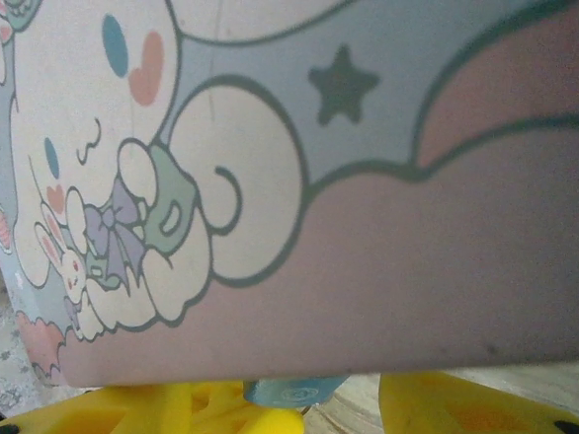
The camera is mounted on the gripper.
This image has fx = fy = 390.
Is the pastel cartoon box located at (232, 187) higher or lower than the gripper's aim point in the wrist camera, and by what distance (centimetres)?
up 5.6
